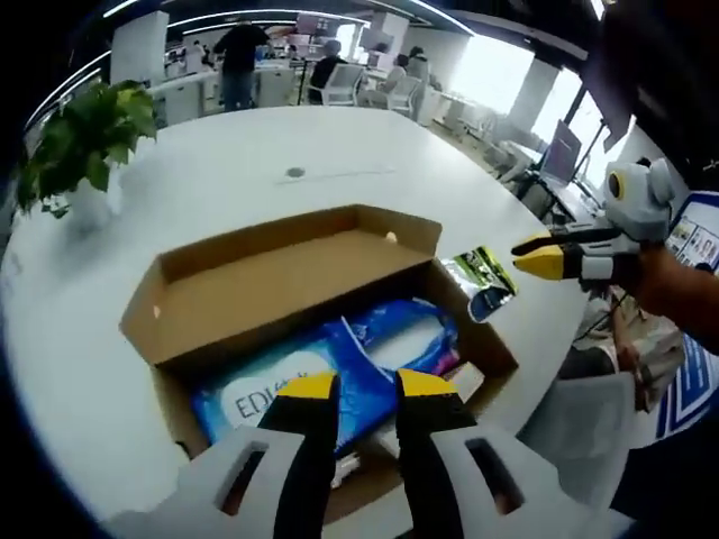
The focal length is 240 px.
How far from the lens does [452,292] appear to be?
24.1 centimetres

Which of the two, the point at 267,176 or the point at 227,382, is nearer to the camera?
the point at 227,382

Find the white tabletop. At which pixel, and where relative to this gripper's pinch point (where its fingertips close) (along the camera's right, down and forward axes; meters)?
(225, 168), offset (-0.311, -0.267, 0.296)

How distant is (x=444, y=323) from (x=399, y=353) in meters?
0.07

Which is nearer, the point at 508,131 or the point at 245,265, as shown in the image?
the point at 245,265

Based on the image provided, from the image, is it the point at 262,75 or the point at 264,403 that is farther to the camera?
the point at 262,75

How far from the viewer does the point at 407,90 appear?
96.26 inches

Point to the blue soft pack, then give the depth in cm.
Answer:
[361, 390], 18.7 cm

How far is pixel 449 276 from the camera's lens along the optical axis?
24.2 cm

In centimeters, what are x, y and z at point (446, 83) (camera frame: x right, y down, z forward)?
(172.3, -404.4, 384.8)

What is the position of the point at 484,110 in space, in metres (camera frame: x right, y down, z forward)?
(2.295, -3.091, 3.506)

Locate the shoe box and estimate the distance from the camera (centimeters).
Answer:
(280, 264), 26.5 centimeters

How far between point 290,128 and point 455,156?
1.930 feet

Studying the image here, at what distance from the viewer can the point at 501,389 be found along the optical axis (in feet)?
0.56

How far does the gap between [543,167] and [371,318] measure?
0.87 meters

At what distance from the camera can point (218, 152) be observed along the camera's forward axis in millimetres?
462

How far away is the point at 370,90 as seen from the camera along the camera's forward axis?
2445 millimetres

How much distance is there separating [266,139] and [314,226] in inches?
16.39

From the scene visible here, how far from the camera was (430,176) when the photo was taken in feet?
1.93

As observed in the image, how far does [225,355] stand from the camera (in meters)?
0.16
